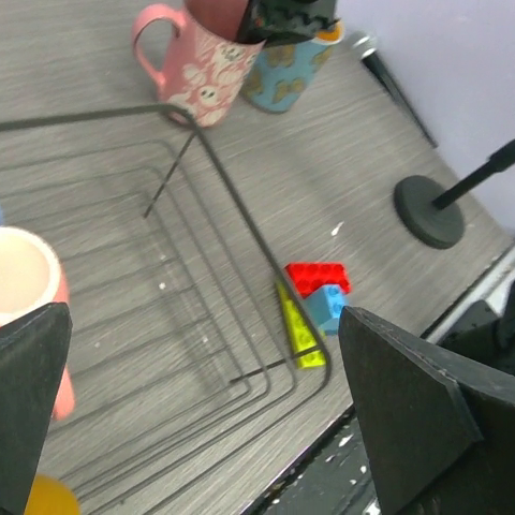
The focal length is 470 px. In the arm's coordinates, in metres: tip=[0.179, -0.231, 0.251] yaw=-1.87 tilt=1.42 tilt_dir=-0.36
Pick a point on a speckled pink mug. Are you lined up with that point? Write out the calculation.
Speckled pink mug: pixel (1, 278)
Going straight down, the gripper lands at: (85, 438)
Offset right in the image: about -0.072 m
Offset up in the image: about 0.056 m
Image right, in the arm's axes = (cos(yaw), sin(yaw)) = (cos(-1.87), sin(-1.87)) = (-0.295, -0.956)
Image up, in the arm's axes = (-sin(yaw), cos(yaw)) = (0.956, -0.295)
Move = offset right * image right + offset up * image up = -0.072 * (-0.295, -0.956) + 0.056 * (0.956, -0.295) = (0.075, 0.052) m
Target = tip + move = (0.179, -0.231) + (0.075, 0.052) = (0.254, -0.179) m
Length of the move = sqrt(0.075^2 + 0.052^2) = 0.091 m
Lined up (within 0.02 m)? 0.091 >= 0.02, so no
